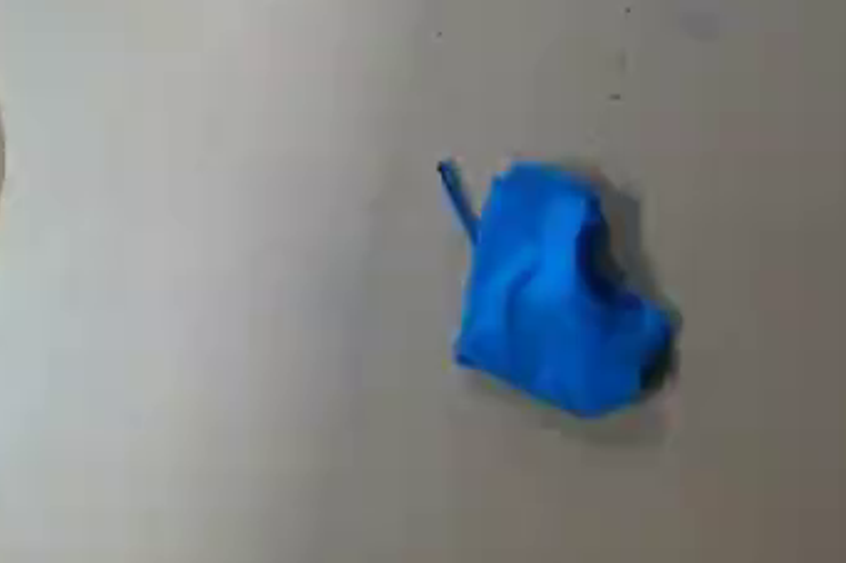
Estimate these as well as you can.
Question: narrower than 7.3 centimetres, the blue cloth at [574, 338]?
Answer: No.

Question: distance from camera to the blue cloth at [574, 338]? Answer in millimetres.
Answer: About 588 millimetres.

